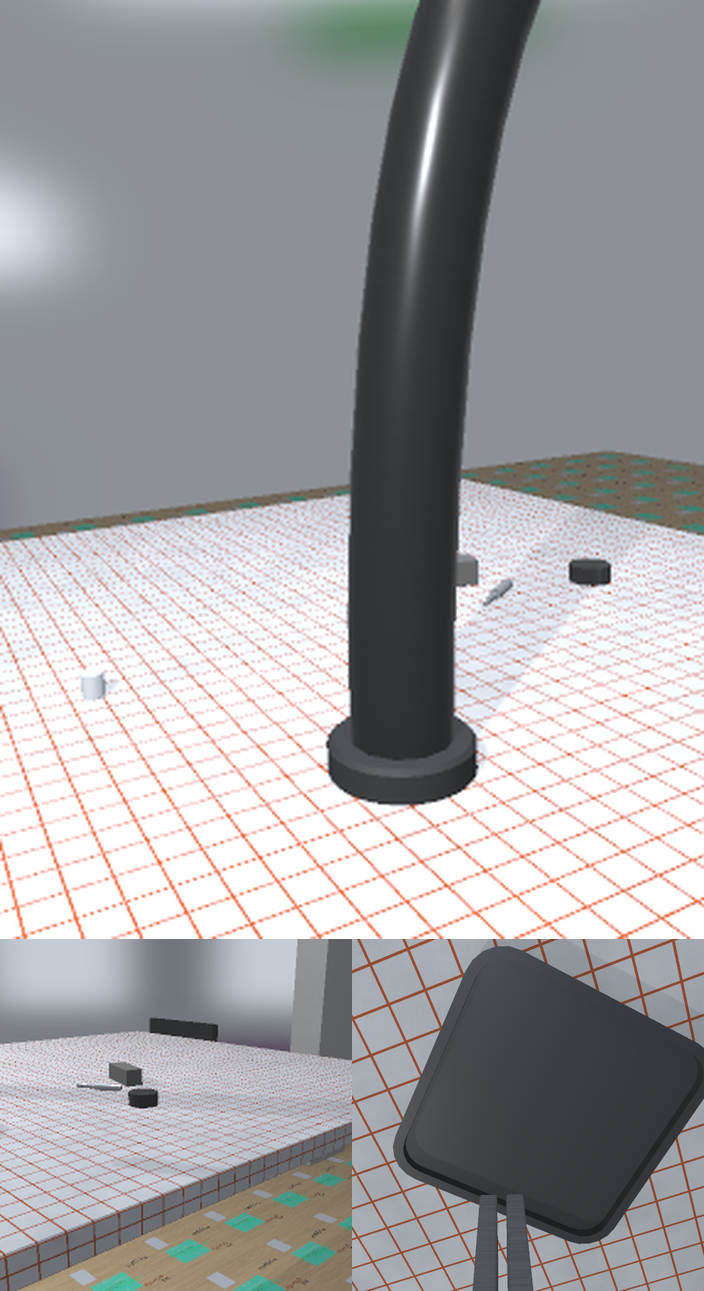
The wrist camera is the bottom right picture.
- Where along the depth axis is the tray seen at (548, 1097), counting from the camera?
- 25.0 centimetres
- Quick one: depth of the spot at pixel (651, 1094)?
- 25.3 centimetres
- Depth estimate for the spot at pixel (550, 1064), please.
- 24.3 centimetres
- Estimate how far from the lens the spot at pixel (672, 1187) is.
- 28.2 centimetres
